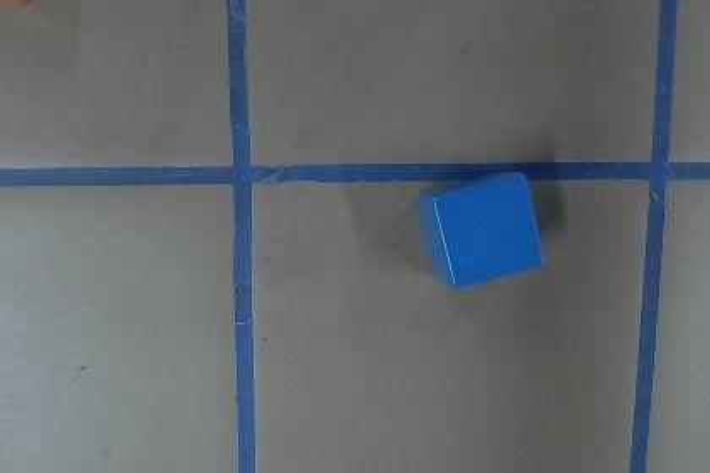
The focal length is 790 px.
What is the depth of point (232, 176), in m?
0.442
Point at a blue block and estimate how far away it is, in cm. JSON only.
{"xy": [479, 225], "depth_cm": 40.1}
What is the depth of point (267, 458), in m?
0.471
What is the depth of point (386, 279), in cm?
45.5
